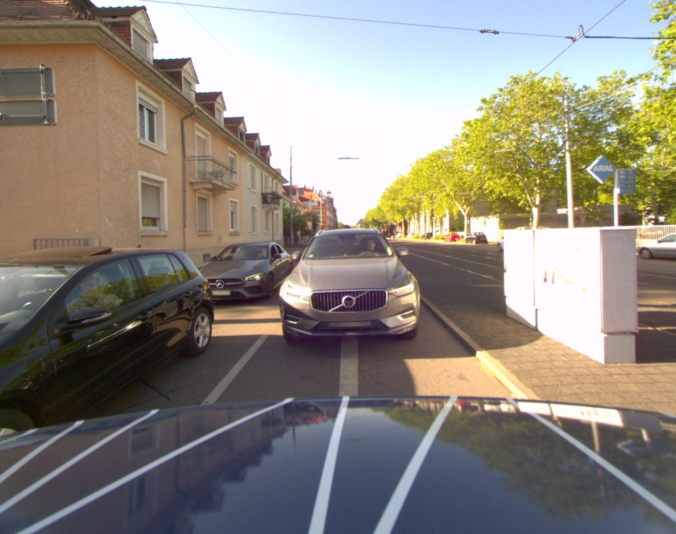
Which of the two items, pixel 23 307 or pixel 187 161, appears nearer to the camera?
pixel 23 307

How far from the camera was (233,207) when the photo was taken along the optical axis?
20.4m

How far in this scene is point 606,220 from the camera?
42.0 metres

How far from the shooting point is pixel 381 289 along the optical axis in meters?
4.04

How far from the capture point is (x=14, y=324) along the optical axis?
3.41 meters

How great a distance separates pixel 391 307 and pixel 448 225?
68538 mm

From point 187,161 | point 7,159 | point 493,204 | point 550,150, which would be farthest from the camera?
point 493,204

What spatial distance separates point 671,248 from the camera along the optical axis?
14569 millimetres

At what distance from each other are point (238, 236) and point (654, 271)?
20.4 metres

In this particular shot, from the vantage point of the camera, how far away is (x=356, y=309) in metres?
3.85

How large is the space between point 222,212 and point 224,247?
1.97 meters

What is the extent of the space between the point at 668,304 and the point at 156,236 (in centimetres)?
1457

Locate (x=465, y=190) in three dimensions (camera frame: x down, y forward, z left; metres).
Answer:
(-10.07, 40.63, -16.73)

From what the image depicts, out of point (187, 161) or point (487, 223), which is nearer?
point (187, 161)

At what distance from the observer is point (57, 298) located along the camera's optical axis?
263 centimetres

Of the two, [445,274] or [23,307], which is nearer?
[23,307]

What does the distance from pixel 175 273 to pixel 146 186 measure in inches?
372

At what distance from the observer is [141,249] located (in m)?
11.3

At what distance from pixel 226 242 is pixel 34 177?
391 inches

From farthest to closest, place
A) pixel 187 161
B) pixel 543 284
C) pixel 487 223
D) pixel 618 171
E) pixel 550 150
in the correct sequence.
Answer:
pixel 487 223 > pixel 550 150 > pixel 618 171 > pixel 187 161 > pixel 543 284

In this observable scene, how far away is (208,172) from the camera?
1648 cm

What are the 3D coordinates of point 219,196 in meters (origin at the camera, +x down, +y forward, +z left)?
(-3.84, 17.12, 6.40)

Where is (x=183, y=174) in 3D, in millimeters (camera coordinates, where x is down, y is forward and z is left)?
(-4042, 13684, 6671)
